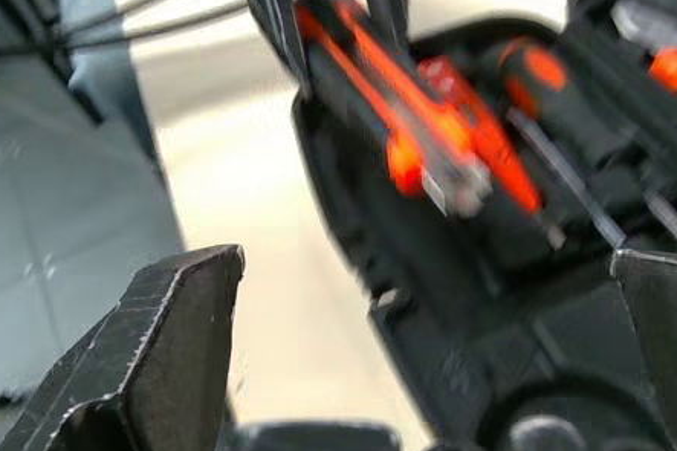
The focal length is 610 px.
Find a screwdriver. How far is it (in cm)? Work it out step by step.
Pixel: (362, 78)
Edge pixels: (360, 129), (419, 78)
Apparent size = √((419 - 360)² + (129 - 78)²) = 78 px
Actual size ≈ 2.8 cm
Depth = focal length · actual size / apparent size = 610 · 2.8 / 78 = 21.9 cm
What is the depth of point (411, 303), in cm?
20.9
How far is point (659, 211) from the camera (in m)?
0.23
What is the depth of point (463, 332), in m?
0.21
